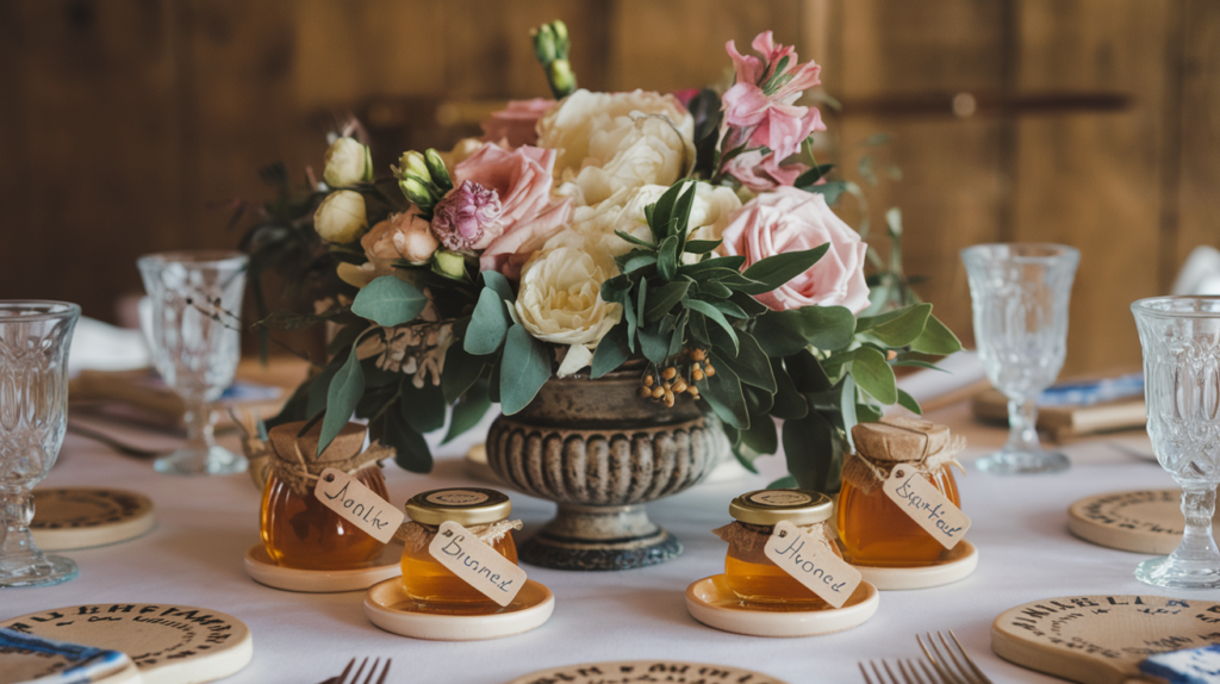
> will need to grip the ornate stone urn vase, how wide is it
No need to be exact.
12 cm
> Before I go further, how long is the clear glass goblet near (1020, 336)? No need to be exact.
16 cm
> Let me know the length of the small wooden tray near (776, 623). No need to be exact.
9 cm
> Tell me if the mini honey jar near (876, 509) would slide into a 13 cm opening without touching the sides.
yes
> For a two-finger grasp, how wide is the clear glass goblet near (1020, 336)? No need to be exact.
7 cm
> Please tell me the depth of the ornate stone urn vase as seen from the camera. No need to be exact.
93 cm
